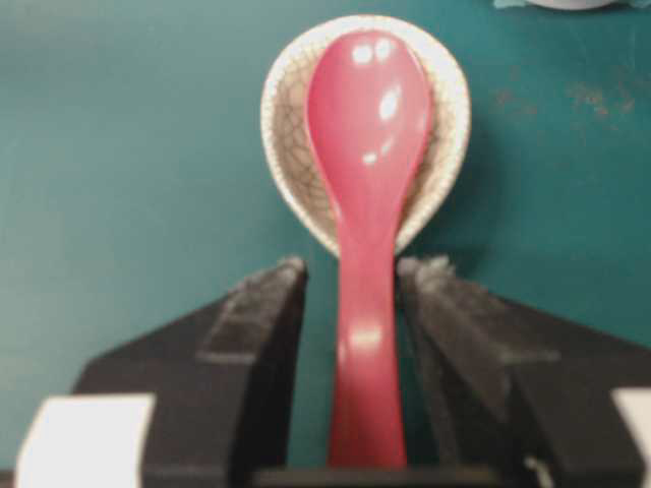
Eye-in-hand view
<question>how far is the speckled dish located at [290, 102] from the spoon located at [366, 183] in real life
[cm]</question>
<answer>The speckled dish located at [290, 102] lies at a distance from the spoon located at [366, 183] of about 4.0 cm.</answer>
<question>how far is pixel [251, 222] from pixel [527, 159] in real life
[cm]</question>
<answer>Pixel [251, 222] lies at a distance from pixel [527, 159] of about 9.4 cm.</answer>
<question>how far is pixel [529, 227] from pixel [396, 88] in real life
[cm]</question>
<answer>Pixel [529, 227] lies at a distance from pixel [396, 88] of about 6.0 cm.</answer>
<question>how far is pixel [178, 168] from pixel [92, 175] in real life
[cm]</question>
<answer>Pixel [178, 168] lies at a distance from pixel [92, 175] of about 2.9 cm.</answer>
